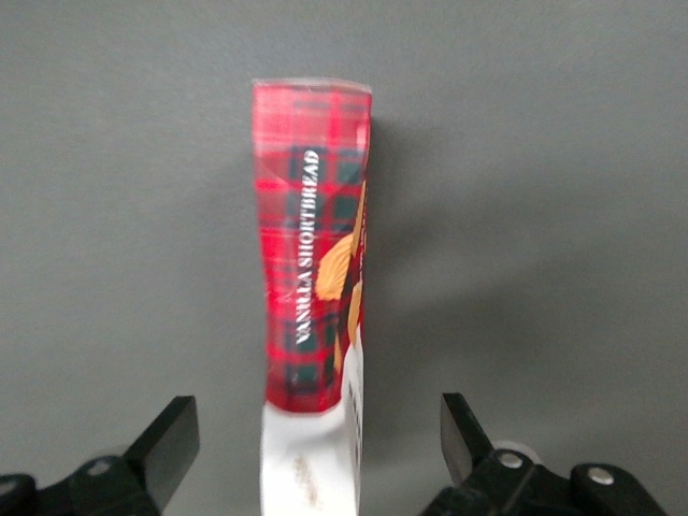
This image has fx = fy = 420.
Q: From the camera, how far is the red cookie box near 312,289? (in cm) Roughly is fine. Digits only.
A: 14
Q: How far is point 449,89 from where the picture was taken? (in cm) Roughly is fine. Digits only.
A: 23
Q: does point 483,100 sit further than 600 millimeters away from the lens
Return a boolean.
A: False
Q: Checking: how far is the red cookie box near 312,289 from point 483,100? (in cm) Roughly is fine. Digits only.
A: 16
